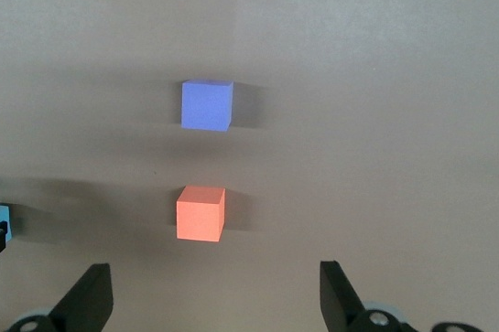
**Question:** In the camera image, is the orange block at (199, 204) up or down from the blue block at (207, 99)?
**Answer:** down

**Question:** Compared with 10 cm, is the blue block at (207, 99) narrower?
**Answer:** yes

